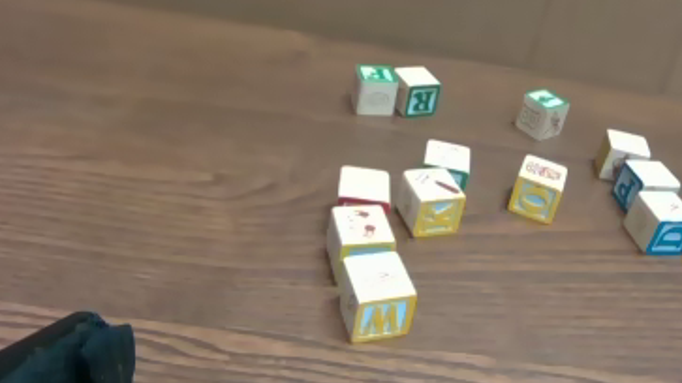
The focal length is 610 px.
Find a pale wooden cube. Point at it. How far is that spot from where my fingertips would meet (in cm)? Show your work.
Where the fingertips would meet: pixel (401, 348), depth ≈ 9.5 cm
Pale wooden cube: pixel (378, 297), depth ≈ 28.9 cm
Ahead = object depth - fingertip depth = 28.9 - 9.5 = 19.4 cm
Right of the fingertips ≈ -1.3 cm
Down from the fingertips ≈ 4.4 cm
Straight-line distance = sqrt(ahead^2 + right^2 + down^2) = sqrt(19.4^2 + (-1.3)^2 + 4.4^2) = 19.9 cm
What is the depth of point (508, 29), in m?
0.620
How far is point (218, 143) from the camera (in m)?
0.421
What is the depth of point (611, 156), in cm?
46.2
